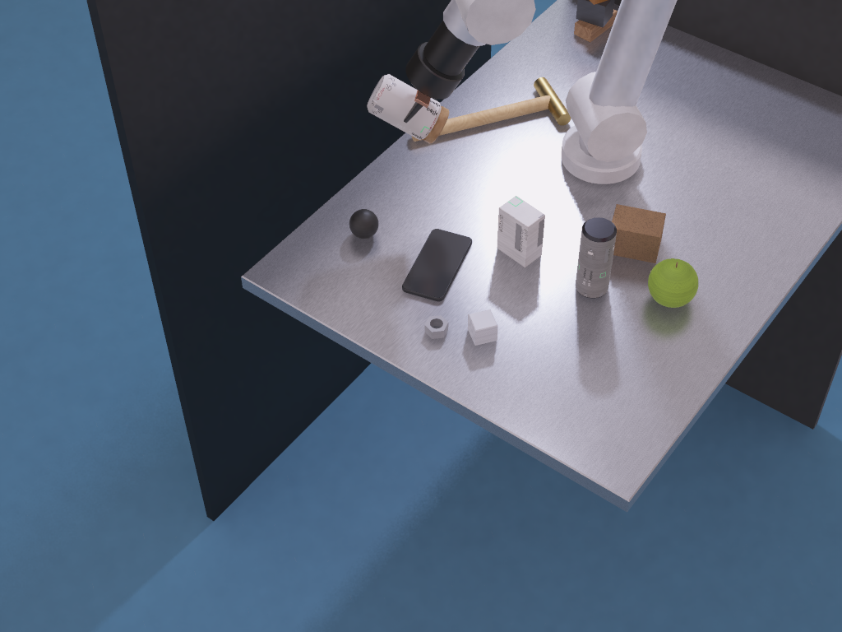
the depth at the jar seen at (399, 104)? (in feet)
Around 6.8 feet.

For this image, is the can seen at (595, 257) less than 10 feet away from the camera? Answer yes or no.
Yes.

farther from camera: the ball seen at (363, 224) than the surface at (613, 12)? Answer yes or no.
No.

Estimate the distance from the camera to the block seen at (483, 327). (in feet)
Around 6.6 feet.

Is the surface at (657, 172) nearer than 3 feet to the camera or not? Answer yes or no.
No.

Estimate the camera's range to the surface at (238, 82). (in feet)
Around 7.3 feet.

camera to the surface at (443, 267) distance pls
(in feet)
Around 7.0 feet.

